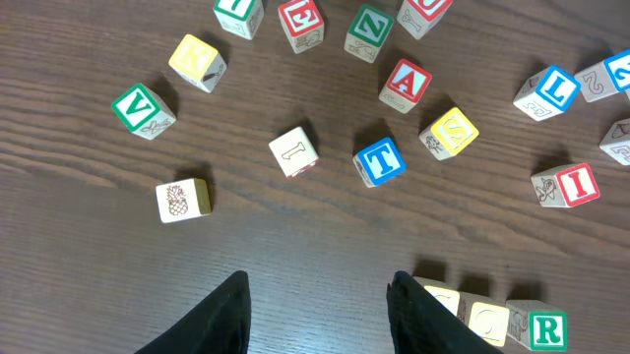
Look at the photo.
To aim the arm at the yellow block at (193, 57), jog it 3.9 inches left and 1.8 inches up.
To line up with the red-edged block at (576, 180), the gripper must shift right.
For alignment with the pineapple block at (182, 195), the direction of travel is left.
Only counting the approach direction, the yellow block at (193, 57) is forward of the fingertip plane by 7.9 inches.
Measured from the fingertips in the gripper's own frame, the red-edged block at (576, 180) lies 8.3 inches right, 1.7 inches down and 6.3 inches forward.
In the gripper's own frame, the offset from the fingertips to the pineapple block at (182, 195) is 4.1 inches left, 1.9 inches down and 5.7 inches forward.
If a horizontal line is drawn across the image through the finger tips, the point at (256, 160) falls above it.
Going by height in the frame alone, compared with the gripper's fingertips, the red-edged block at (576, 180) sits higher.
